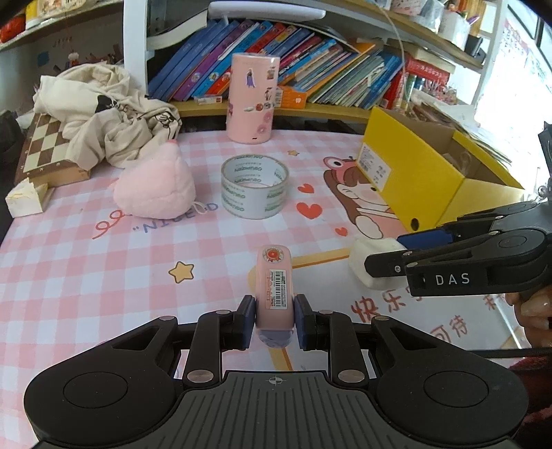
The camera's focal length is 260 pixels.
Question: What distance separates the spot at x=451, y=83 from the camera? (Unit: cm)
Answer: 61.0 cm

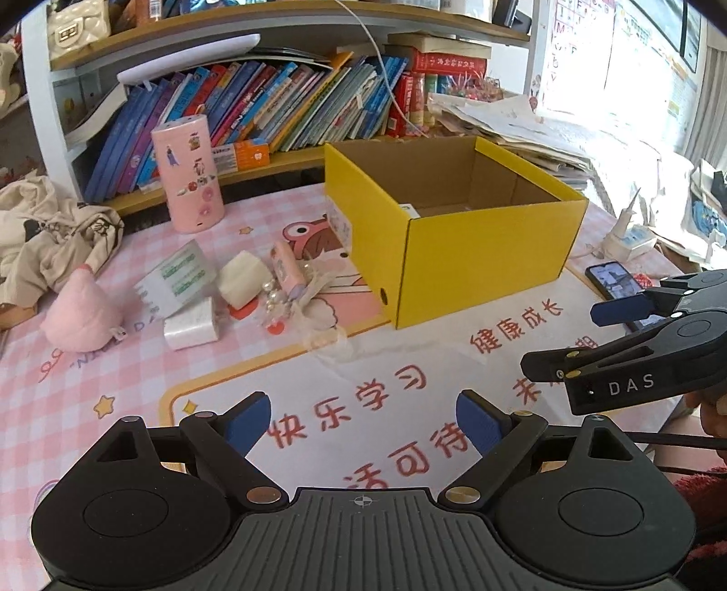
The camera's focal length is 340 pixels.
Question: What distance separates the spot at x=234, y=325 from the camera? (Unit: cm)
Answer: 32.1 cm

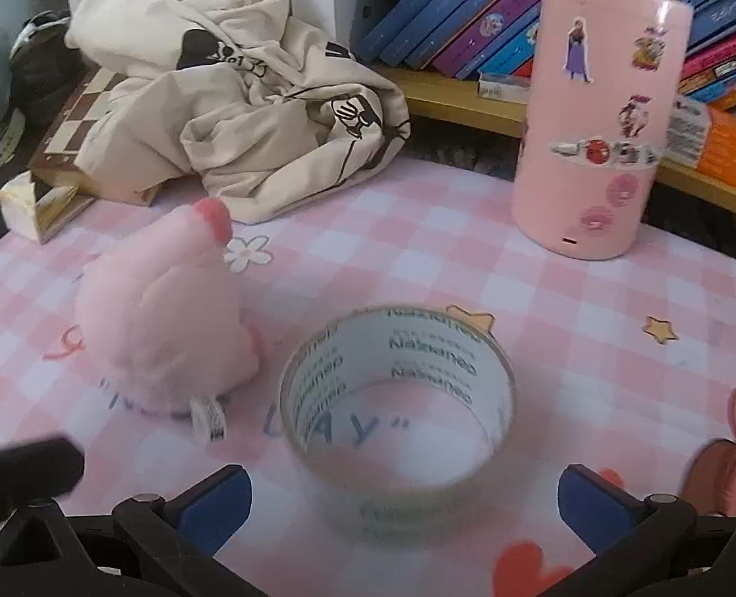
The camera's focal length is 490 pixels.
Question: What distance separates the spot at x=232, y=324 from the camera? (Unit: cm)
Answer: 19.6 cm

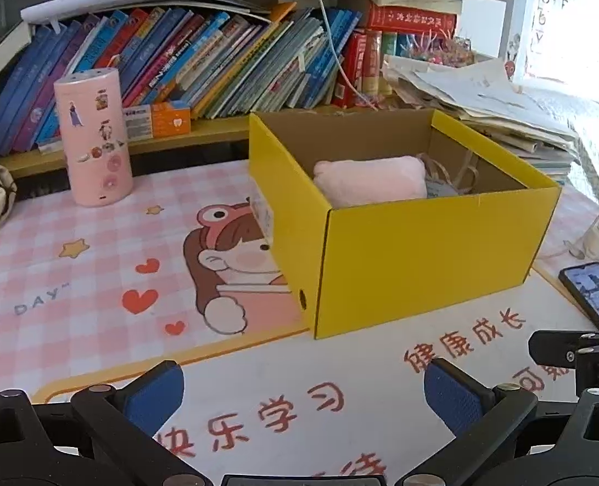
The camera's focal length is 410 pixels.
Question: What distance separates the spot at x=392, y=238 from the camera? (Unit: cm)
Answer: 28.2 cm

